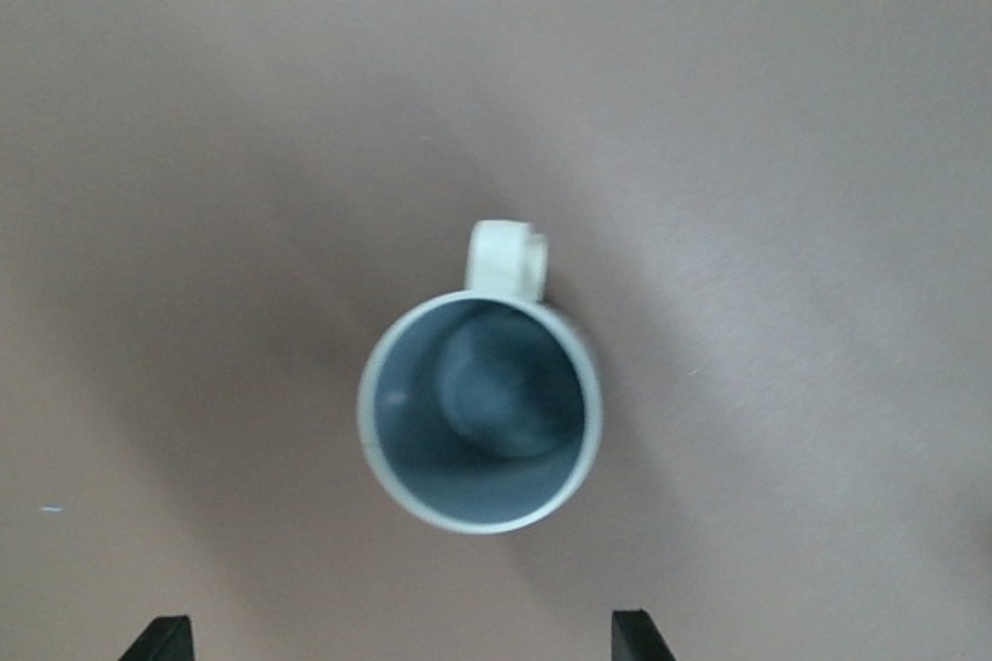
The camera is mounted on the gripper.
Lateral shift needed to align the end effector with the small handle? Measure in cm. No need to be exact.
Looks like 3 centimeters right.
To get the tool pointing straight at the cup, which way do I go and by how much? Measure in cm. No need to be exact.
Move the gripper 2 centimeters right and 3 centimeters up.
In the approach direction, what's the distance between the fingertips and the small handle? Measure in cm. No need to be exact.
11 centimeters forward.
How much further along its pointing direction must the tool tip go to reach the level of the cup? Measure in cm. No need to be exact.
Around 17 centimeters forward.
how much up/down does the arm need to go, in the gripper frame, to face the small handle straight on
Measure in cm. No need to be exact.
Nudge it 9 centimeters up.
